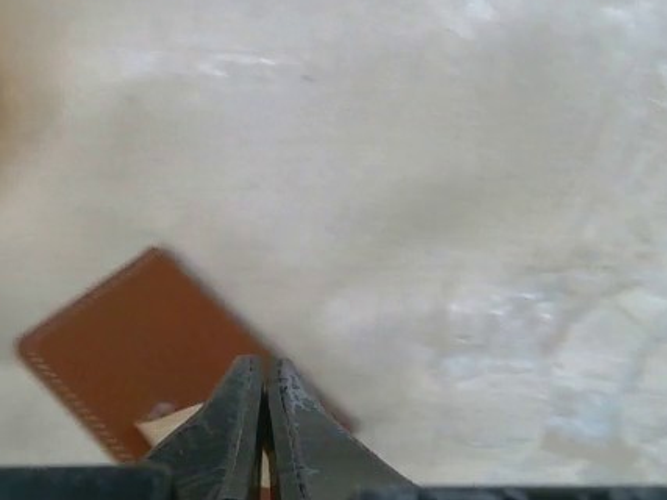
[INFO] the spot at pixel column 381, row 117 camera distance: 0.224 m.
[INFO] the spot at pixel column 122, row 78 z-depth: 0.243 m.
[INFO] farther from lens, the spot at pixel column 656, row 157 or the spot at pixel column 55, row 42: The spot at pixel column 55, row 42.
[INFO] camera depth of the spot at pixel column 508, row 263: 0.227 m.
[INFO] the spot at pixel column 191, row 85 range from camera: 0.237 m.
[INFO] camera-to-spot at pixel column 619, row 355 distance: 0.225 m.
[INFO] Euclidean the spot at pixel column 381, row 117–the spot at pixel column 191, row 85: 0.069 m.
